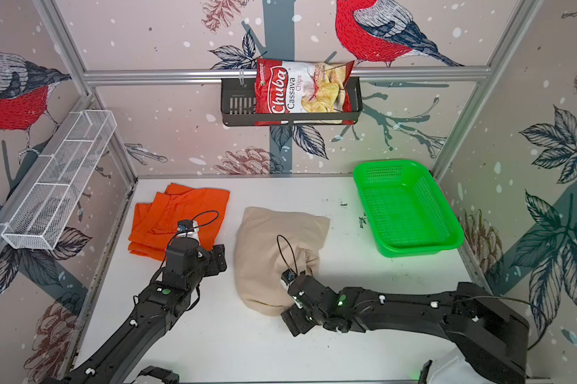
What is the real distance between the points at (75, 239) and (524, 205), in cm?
123.8
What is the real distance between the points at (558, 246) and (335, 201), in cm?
60.4
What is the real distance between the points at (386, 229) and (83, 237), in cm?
96.9
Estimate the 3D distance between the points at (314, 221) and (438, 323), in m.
0.613
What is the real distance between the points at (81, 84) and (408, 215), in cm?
112.2
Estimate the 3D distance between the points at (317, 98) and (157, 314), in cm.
68.1
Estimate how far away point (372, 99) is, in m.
1.035
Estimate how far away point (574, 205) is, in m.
0.705
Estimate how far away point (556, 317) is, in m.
0.760
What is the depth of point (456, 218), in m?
1.149
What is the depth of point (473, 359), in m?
0.454
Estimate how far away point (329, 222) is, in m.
1.092
